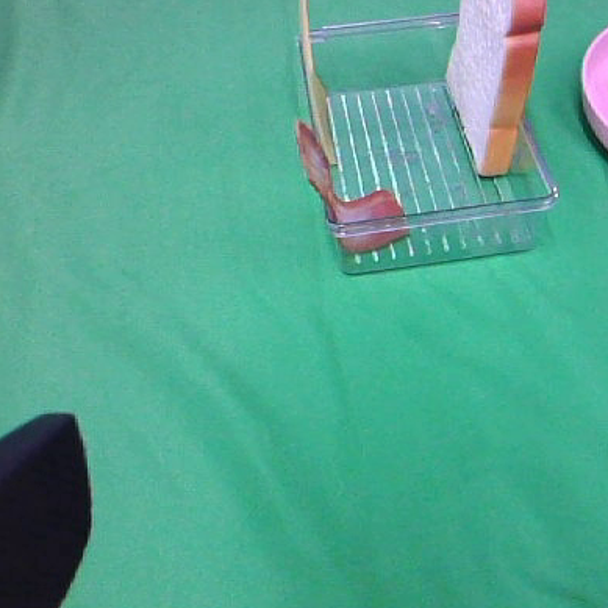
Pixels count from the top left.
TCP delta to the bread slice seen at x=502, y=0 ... 6.7 centimeters right; 5.4 centimeters up; 36.5 centimeters forward
